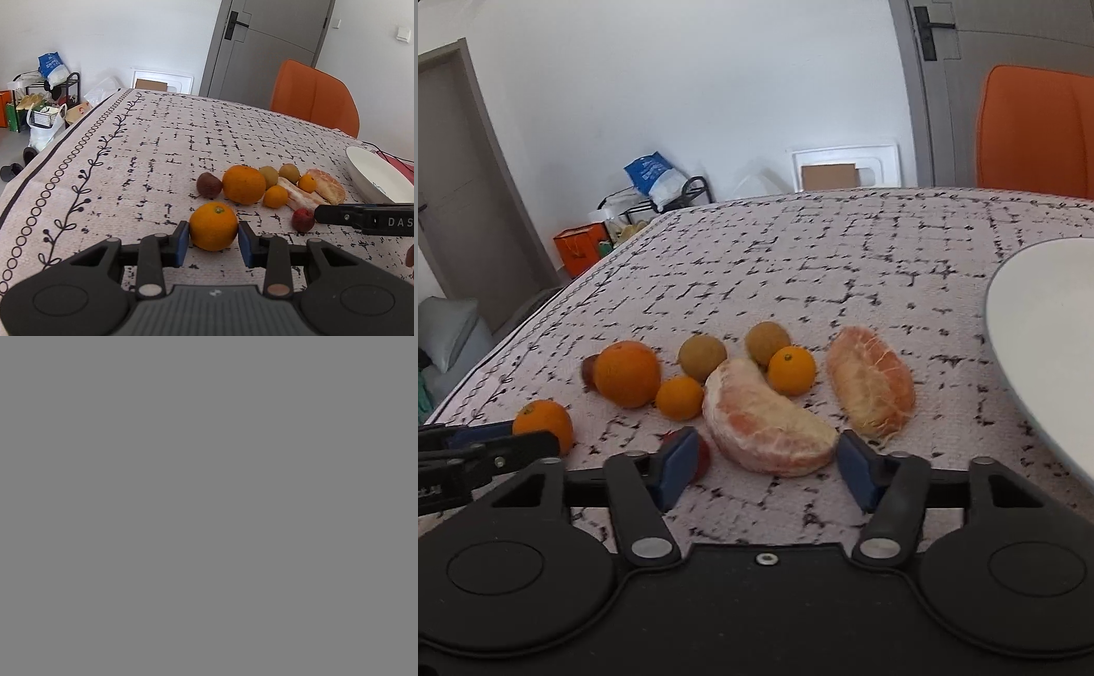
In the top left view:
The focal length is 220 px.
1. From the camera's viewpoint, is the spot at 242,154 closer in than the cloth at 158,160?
no
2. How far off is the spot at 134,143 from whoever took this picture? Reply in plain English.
Somewhere near 26.5 cm.
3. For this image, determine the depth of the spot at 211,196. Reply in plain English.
Looks like 21.0 cm.
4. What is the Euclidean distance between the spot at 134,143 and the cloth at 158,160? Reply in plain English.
5.0 cm
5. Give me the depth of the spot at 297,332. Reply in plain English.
The camera is 3.9 cm from the spot at 297,332.
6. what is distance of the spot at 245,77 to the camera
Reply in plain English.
The camera is 159.8 cm from the spot at 245,77.
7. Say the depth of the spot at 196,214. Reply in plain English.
15.3 cm, roughly.
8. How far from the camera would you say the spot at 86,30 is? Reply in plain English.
126.0 cm from the camera.
